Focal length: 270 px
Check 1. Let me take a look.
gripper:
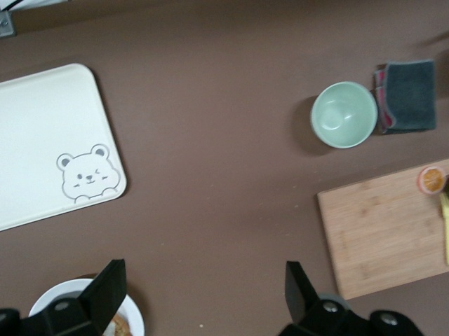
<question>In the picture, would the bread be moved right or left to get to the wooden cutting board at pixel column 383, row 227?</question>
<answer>right</answer>
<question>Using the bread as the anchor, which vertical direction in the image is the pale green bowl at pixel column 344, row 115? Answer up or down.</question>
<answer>up</answer>
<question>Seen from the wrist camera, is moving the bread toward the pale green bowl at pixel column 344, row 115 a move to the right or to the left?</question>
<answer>right</answer>
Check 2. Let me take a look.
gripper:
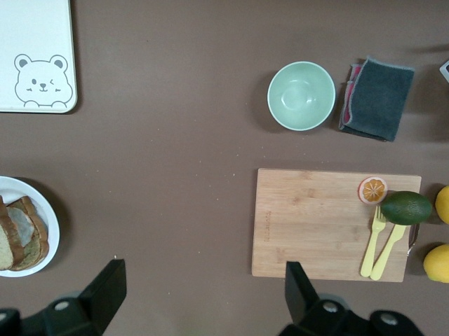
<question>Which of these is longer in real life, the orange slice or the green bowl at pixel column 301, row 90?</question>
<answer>the green bowl</answer>
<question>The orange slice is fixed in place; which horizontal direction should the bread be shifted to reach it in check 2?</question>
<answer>right</answer>
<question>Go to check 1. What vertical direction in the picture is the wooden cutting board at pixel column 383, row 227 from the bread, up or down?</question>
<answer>up</answer>
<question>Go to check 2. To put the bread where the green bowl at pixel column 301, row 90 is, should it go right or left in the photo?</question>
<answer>right</answer>
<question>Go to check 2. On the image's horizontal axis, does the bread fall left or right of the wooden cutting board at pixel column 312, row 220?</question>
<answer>left</answer>
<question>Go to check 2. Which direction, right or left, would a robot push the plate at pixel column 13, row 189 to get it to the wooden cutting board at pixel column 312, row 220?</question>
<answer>right</answer>
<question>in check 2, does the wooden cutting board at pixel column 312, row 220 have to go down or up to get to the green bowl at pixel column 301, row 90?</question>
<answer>up</answer>
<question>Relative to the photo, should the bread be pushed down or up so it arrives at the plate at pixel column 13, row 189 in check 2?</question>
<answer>up</answer>
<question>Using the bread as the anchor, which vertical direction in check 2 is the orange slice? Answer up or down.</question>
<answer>up</answer>
